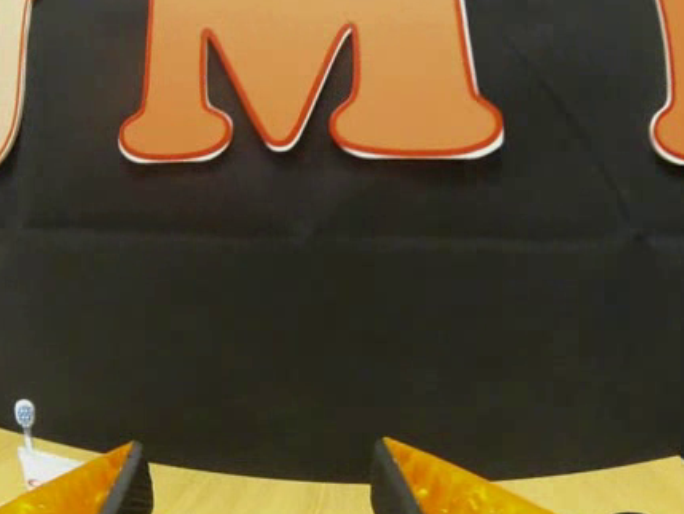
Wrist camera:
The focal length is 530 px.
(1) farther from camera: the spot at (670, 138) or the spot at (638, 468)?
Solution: spot at (638, 468)
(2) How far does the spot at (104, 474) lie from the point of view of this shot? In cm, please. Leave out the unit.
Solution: 11.8
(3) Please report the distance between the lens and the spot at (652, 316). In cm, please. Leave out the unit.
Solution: 54.5
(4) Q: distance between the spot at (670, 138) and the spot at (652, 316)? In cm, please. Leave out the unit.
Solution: 22.9
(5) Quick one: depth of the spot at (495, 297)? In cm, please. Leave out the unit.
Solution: 56.1
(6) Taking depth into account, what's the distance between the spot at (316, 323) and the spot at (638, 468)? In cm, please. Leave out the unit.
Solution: 50.5
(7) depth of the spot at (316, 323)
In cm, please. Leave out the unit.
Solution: 58.8
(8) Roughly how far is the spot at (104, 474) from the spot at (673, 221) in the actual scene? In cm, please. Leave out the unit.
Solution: 61.6
